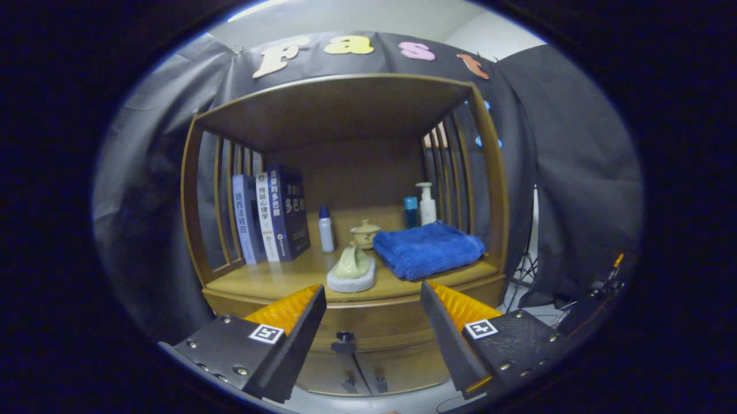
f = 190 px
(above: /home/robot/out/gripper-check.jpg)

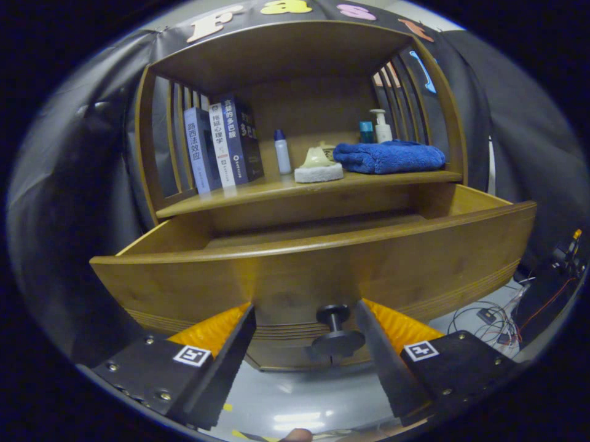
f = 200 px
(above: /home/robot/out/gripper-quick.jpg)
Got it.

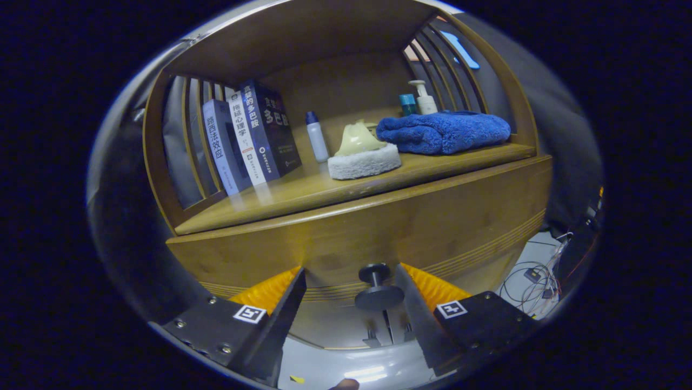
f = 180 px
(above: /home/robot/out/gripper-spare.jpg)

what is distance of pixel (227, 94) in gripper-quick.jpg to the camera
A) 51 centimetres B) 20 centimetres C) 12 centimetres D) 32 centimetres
A
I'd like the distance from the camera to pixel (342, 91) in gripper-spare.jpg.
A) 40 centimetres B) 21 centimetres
A
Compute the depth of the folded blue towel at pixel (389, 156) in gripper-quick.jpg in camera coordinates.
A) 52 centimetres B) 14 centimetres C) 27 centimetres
C
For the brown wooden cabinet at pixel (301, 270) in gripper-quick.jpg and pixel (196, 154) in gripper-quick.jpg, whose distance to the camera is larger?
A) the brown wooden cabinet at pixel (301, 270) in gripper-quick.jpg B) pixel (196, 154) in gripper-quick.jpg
B
